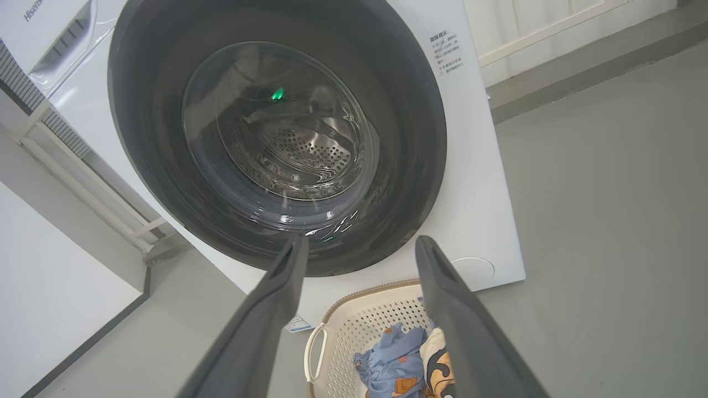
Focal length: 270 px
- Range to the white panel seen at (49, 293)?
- I'd estimate 139.7 cm.
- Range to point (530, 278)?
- I'd estimate 57.2 cm.
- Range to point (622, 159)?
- I'd estimate 68.0 cm.
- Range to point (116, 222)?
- I'd estimate 176.8 cm.
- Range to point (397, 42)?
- I'd estimate 28.1 cm.
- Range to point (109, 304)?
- I'd estimate 153.4 cm.
